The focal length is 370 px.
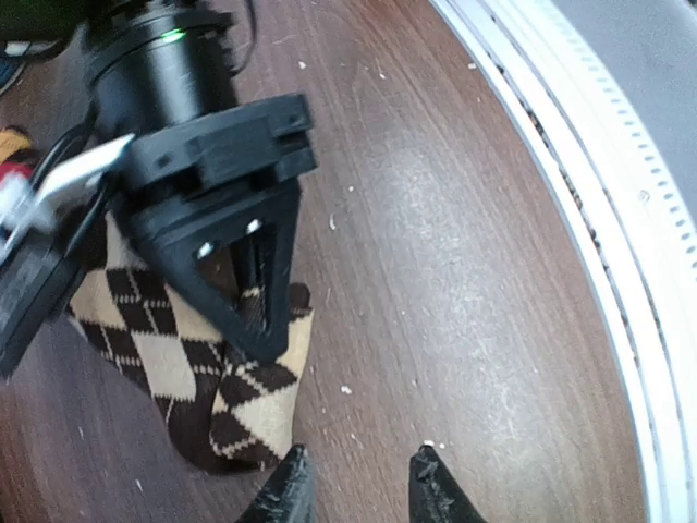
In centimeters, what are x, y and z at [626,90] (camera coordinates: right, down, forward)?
(23.1, -15.6, 23.1)

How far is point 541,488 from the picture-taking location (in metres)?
0.164

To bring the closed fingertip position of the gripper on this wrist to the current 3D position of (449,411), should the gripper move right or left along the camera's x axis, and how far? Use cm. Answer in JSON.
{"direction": "right", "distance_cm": 4.5}

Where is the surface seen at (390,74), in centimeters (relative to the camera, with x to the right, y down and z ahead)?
(2.2, -13.3, 22.2)

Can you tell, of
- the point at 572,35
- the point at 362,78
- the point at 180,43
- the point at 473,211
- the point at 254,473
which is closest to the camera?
the point at 180,43

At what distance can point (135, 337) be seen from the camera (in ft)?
0.554

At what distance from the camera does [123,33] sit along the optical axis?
0.301 ft

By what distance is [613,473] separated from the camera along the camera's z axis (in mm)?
165

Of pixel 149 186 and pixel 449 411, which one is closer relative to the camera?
pixel 149 186

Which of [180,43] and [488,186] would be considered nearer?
[180,43]

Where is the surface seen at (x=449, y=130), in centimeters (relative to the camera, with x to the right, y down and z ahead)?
(5.7, -8.9, 21.3)

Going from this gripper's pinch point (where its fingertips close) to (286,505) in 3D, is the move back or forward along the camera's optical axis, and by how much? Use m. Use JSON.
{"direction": "back", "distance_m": 0.025}

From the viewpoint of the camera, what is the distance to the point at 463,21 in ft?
0.790

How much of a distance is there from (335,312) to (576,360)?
0.460 ft

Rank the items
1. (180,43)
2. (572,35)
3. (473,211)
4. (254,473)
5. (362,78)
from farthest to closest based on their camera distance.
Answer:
(572,35), (362,78), (473,211), (254,473), (180,43)

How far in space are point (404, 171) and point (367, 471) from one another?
0.163 metres

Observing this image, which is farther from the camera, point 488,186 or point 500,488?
point 488,186

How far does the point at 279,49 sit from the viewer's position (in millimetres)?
226

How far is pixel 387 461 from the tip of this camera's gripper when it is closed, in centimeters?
8.6

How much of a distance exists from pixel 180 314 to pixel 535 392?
0.627ft

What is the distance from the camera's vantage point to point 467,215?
0.654 ft

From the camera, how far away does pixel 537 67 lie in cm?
23.1

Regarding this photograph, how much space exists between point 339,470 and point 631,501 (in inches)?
7.58

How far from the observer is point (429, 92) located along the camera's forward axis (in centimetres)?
22.0

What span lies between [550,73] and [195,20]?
25.2cm

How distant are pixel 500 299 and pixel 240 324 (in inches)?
5.25

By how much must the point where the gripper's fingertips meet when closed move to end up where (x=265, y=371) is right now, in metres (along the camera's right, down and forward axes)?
(-0.042, -0.010, 0.062)
